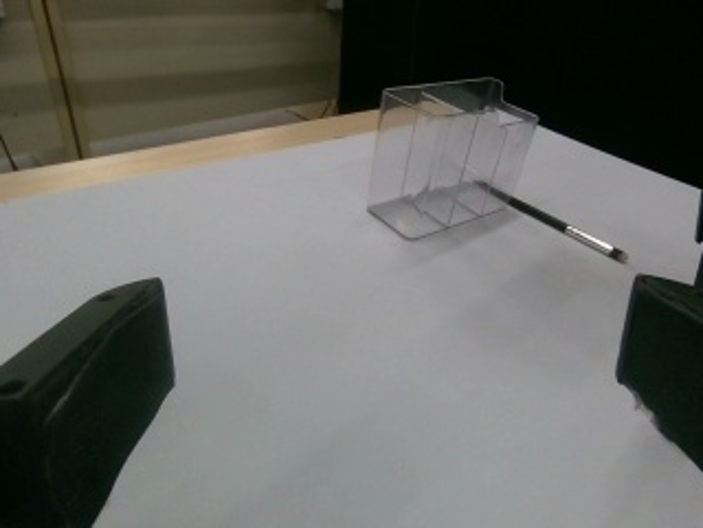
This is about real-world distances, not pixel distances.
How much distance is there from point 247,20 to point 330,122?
1.051m

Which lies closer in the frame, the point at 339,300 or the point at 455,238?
the point at 339,300

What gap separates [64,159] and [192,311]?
133.5 centimetres

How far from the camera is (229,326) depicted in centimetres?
27.7

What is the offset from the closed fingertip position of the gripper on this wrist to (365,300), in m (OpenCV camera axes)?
(0.000, 0.016, 0.197)

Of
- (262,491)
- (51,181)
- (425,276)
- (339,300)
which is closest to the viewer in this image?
(262,491)

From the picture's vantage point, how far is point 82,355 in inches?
2.52

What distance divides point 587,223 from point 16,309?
1.448 ft

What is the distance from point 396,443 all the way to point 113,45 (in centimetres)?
141.2

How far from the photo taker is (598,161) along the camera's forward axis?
55.7 cm

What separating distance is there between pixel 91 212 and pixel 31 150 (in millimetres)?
1181

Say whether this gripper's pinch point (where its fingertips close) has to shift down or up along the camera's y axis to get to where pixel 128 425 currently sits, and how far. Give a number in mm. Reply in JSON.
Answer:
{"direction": "down", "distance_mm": 17}

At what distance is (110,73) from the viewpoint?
130.8 cm

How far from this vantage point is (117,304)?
0.246ft

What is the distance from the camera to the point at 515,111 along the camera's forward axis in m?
0.400

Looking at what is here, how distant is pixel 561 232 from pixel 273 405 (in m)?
0.299

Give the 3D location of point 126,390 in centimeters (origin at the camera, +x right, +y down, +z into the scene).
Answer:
(-3.5, 1.9, 7.3)

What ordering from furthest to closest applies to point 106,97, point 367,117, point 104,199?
1. point 106,97
2. point 367,117
3. point 104,199

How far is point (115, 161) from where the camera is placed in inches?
18.39

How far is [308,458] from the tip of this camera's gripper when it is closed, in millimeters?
134

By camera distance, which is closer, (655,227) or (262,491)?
(262,491)

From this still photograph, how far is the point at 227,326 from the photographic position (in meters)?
0.276

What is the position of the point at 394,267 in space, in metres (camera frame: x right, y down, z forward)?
(0.031, 0.002, 0.343)

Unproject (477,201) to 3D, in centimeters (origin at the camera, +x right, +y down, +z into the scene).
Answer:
(10.4, -5.2, 39.6)

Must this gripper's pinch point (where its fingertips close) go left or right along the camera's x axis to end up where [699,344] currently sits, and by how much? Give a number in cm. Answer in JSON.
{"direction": "right", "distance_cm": 4.5}

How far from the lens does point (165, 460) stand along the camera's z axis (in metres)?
0.207

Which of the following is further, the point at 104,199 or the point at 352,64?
the point at 352,64
